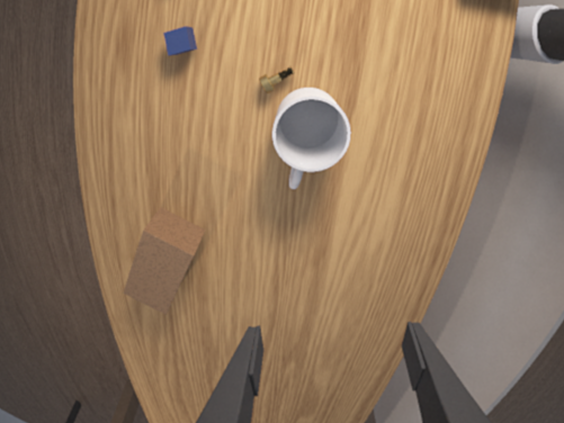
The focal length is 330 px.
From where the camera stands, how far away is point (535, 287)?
19.03 inches

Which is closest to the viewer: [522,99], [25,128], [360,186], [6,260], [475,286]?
[360,186]

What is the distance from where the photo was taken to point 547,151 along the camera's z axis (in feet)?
1.562

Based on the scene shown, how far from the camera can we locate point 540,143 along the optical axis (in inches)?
19.50

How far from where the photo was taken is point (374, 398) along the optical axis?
70.8 cm

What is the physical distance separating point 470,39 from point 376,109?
0.547 feet

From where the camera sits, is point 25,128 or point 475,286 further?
point 25,128

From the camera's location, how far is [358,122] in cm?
41.1

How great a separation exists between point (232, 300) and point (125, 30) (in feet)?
1.487

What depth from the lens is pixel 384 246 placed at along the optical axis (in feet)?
1.633

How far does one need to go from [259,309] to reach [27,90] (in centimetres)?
143.8

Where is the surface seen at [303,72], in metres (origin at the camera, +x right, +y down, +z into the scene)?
(0.025, -0.171, 0.384)

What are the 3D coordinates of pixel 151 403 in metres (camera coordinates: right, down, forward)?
(-0.361, 0.527, 0.761)

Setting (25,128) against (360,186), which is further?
(25,128)

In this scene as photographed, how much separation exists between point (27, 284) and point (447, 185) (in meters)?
2.304

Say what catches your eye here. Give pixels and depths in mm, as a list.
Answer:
- bolt (275, 79): 373 mm
- mug (310, 132): 416 mm
- cube (180, 41): 343 mm
- box (162, 259): 437 mm

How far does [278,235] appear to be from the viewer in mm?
493

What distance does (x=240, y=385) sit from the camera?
10.3 cm
